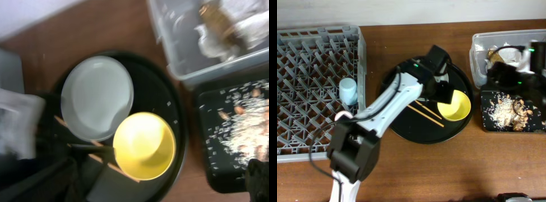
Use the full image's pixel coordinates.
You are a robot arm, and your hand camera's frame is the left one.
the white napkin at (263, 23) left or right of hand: right
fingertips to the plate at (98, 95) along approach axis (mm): 319
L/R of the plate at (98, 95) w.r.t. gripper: left
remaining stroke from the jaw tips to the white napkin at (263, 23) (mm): 289
